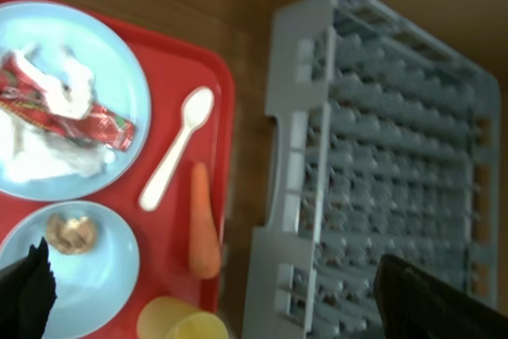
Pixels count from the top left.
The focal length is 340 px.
Prompt: Which way across the photo must the carrot be dragged so that it reaches the red wrapper? Answer right or left.
Response: left

Prompt: Look at the carrot: is the light blue plate near (22, 22) to its left or its right in the photo?
Response: left

Prompt: As seen in this image, should the gripper go up or down to move toward the light blue plate near (22, 22)?
Response: up

Prompt: Which direction on screen, down or up, brings the red wrapper to the light blue plate near (22, 22)?
Response: up

